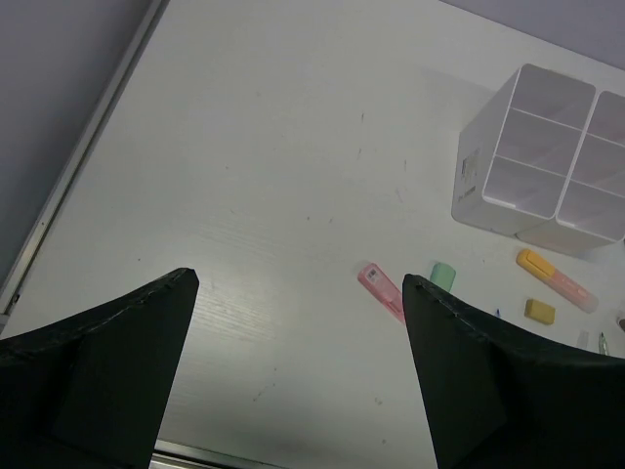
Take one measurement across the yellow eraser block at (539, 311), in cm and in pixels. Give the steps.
Actual size ~ 3.8 cm
Opposite edges: (526, 306), (554, 317)
Size in pixels = sqrt((554 - 526)**2 + (317 - 306)**2) = 30 px
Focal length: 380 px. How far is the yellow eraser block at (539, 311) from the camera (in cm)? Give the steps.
Distance from the camera = focal length * actual size / size in pixels = 380 * 3.8 / 30 = 48.1 cm
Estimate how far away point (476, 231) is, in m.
0.500
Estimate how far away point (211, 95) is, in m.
0.487
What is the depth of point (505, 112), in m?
0.424
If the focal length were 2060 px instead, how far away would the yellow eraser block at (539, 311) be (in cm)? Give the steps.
Distance from the camera = focal length * actual size / size in pixels = 2060 * 3.8 / 30 = 260.9 cm
